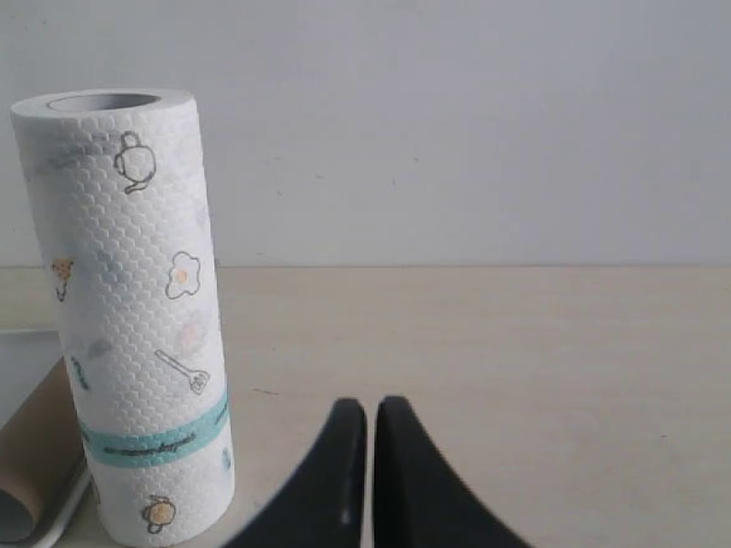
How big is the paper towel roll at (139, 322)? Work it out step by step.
Real span ≈ 25.5 cm
Endpoints: (100, 91), (176, 542)
Span in the image = sqrt((176 - 100)^2 + (542 - 91)^2) = 457 px
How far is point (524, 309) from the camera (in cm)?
62.3
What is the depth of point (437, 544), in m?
0.07
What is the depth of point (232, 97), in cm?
63.7
